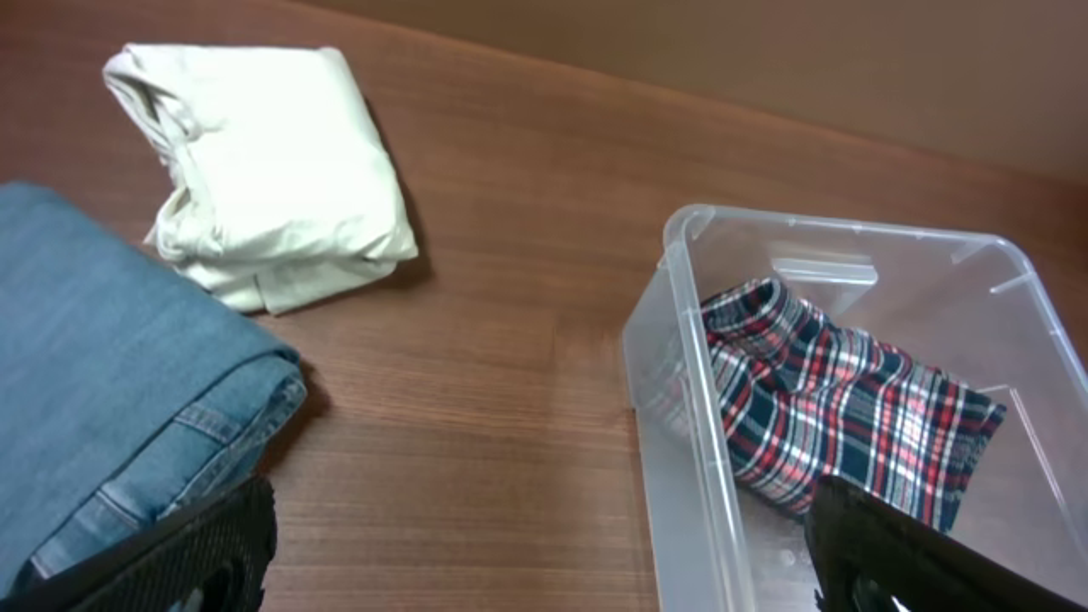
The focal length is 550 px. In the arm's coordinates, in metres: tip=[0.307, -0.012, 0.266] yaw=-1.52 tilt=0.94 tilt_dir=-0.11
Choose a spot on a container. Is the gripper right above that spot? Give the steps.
Container: at (682, 340)
Where the gripper would land: (445, 561)
Gap right in the picture ≈ 0.111 m
Gap up in the picture ≈ 0.106 m
Picture right, in the arm's axes = (cos(yaw), sin(yaw)) = (cos(-1.52), sin(-1.52)) = (0.051, -0.999)
Picture up, in the arm's axes = (-sin(yaw), cos(yaw)) = (0.999, 0.051)
Move = gap right * picture right + gap up * picture up = 0.111 * (0.051, -0.999) + 0.106 * (0.999, 0.051) = (0.112, -0.105) m
New position = tip + move = (0.307, -0.012) + (0.112, -0.105) = (0.419, -0.117) m
Distance to move = sqrt(0.112^2 + (-0.105)^2) = 0.154 m
Lined up (within 0.02 m)? 0.154 >= 0.02, so no
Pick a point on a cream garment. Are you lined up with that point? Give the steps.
Cream garment: at (272, 170)
Where the gripper would land: (445, 561)
Gap right in the picture ≈ -0.135 m
Gap up in the picture ≈ 0.227 m
Picture right, in the arm's axes = (cos(yaw), sin(yaw)) = (cos(-1.52), sin(-1.52)) = (0.051, -0.999)
Picture up, in the arm's axes = (-sin(yaw), cos(yaw)) = (0.999, 0.051)
Move = gap right * picture right + gap up * picture up = -0.135 * (0.051, -0.999) + 0.227 * (0.999, 0.051) = (0.220, 0.146) m
New position = tip + move = (0.307, -0.012) + (0.220, 0.146) = (0.527, 0.134) m
Distance to move = sqrt(0.220^2 + 0.146^2) = 0.264 m
Lined up (within 0.02 m)? 0.264 >= 0.02, so no
